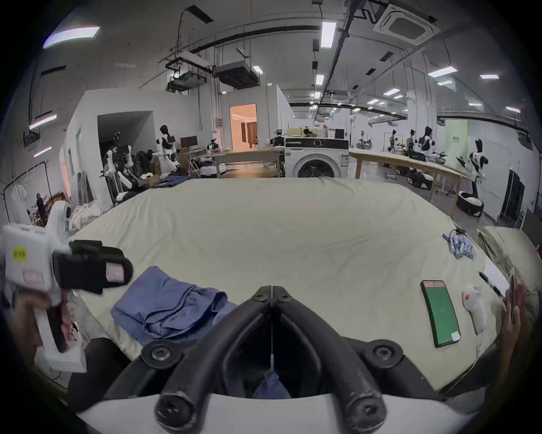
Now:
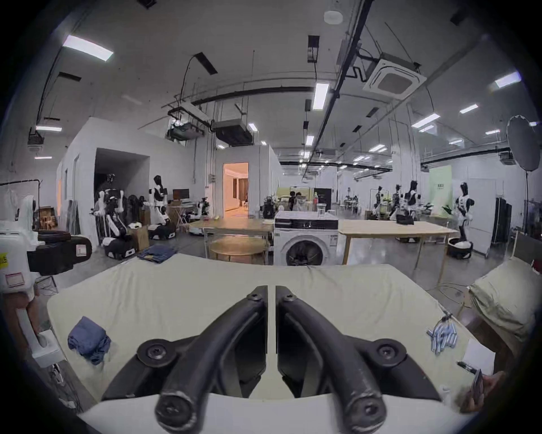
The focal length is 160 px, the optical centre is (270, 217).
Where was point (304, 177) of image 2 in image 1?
[315, 120]
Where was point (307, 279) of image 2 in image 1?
[319, 185]
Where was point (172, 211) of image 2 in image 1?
[182, 158]
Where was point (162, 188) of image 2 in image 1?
[169, 137]
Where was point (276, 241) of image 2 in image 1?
[287, 161]
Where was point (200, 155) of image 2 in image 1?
[205, 102]
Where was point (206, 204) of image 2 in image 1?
[215, 146]
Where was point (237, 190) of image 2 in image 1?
[246, 134]
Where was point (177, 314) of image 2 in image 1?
[190, 211]
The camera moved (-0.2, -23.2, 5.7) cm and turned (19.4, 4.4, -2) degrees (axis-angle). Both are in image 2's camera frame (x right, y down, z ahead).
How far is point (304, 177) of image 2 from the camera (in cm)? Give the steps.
Match in image 1: (315, 120)
Lens distortion: too large to triangulate
Depth: about 776.1 cm
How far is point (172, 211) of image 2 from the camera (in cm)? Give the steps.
Match in image 1: (182, 158)
Lens distortion: too large to triangulate
Depth: about 449.4 cm
